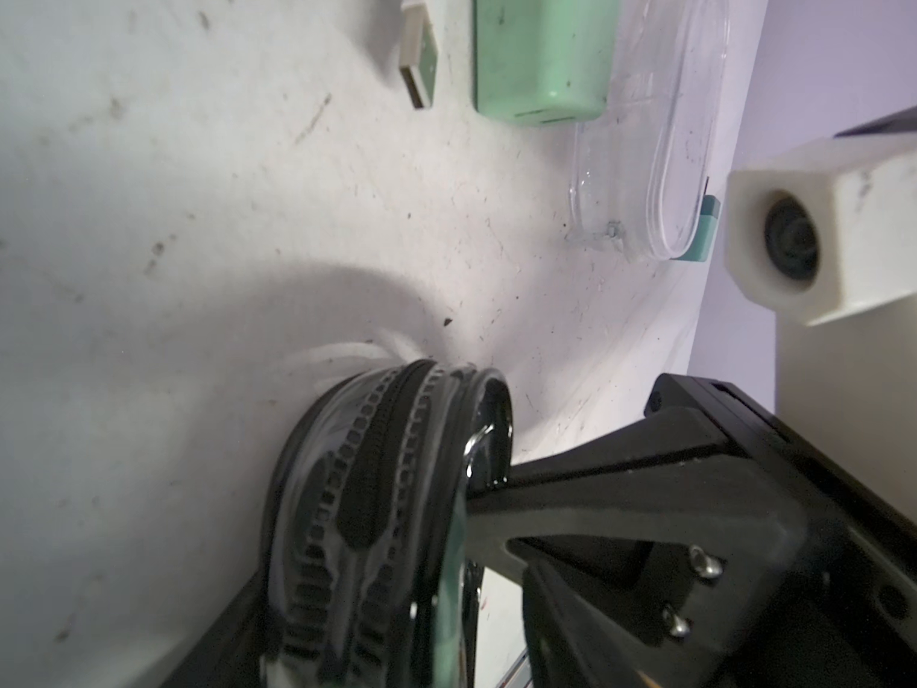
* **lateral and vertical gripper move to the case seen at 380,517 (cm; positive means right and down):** (-0.5, -3.1)
